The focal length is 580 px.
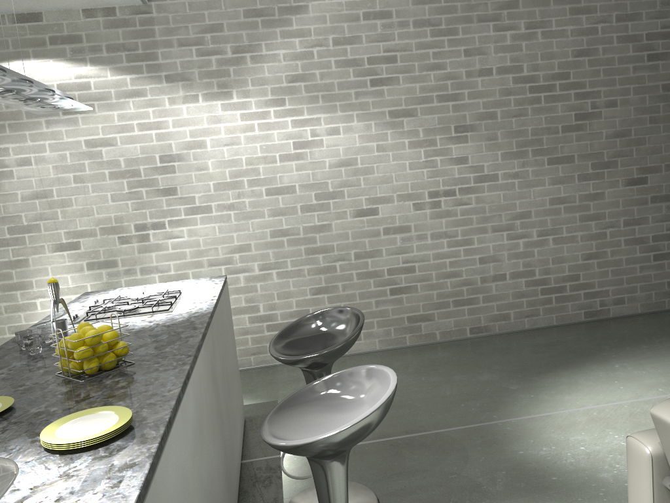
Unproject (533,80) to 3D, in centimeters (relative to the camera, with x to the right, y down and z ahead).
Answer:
(168, -145, 490)

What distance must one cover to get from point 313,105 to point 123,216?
1.77m

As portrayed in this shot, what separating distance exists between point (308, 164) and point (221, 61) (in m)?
1.06

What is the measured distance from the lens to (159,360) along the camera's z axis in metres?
2.05

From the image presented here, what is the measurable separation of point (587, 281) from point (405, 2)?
9.46ft

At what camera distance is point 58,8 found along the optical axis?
173 inches

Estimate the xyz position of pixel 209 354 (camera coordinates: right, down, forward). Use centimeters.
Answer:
(-53, 44, 246)

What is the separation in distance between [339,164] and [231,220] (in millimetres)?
999

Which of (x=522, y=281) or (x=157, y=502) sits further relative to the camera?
(x=522, y=281)

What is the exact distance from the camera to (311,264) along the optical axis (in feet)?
16.0

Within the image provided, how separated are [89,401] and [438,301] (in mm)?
3706

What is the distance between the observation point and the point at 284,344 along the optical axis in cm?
268

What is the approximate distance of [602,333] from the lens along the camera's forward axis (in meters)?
4.86

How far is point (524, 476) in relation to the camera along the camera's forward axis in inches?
112

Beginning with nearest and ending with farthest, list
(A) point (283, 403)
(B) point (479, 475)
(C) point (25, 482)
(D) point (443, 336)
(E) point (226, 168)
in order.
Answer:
1. (C) point (25, 482)
2. (A) point (283, 403)
3. (B) point (479, 475)
4. (E) point (226, 168)
5. (D) point (443, 336)

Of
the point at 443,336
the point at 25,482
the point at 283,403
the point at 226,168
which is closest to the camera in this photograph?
the point at 25,482

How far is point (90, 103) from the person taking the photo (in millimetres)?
4510

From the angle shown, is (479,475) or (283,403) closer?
(283,403)

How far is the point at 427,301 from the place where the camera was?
503cm

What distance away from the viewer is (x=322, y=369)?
256 cm

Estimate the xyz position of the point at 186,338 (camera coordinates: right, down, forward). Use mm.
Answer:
(-593, 345, 2312)

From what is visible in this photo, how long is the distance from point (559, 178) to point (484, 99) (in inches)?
37.9

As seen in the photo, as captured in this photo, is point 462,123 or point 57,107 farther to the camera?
point 462,123
